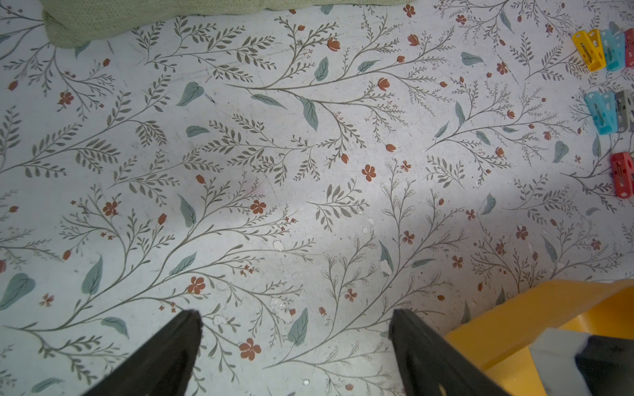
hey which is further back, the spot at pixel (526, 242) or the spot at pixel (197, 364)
Measured from the camera, the farther of the spot at pixel (526, 242) and the spot at pixel (197, 364) is the spot at pixel (526, 242).
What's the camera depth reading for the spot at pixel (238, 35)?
By my estimate, the spot at pixel (238, 35) is 9.7 inches from the camera.
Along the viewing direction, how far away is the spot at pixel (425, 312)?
From the lens, the spot at pixel (425, 312) is about 9.3 inches away.
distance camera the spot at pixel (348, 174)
Measured from the camera, the spot at pixel (348, 174) is 9.8 inches away.
